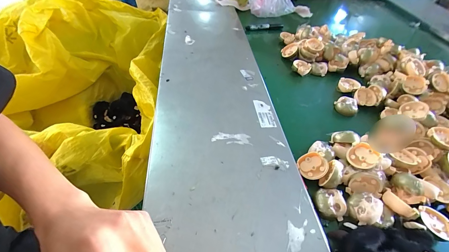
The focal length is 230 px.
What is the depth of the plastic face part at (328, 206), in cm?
35.1
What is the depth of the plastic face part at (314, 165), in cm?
39.8
